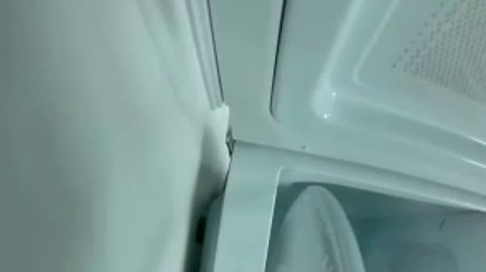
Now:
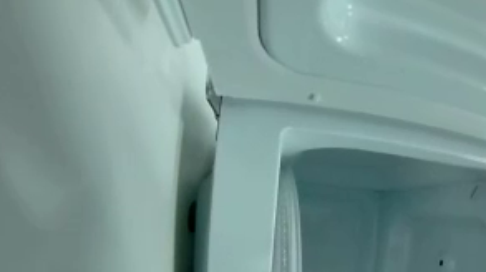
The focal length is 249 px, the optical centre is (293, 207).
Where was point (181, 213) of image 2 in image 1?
[192, 228]
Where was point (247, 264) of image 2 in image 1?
out of view
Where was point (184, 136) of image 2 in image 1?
[200, 164]
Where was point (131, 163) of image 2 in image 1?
[164, 187]
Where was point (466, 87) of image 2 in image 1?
[421, 148]
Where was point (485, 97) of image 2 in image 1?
[436, 154]
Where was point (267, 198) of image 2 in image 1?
[264, 221]
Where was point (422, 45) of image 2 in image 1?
[386, 119]
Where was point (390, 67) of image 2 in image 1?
[362, 133]
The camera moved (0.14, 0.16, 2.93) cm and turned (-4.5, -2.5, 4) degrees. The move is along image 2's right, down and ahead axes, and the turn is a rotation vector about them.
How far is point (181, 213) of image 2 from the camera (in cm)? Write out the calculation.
Same point in image 1: (192, 228)
Lens distortion: too large to triangulate
Depth ≈ 12.1 cm
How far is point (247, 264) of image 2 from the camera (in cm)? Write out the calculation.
Same point in image 1: out of view, so can't triangulate
Depth ≈ 10.2 cm
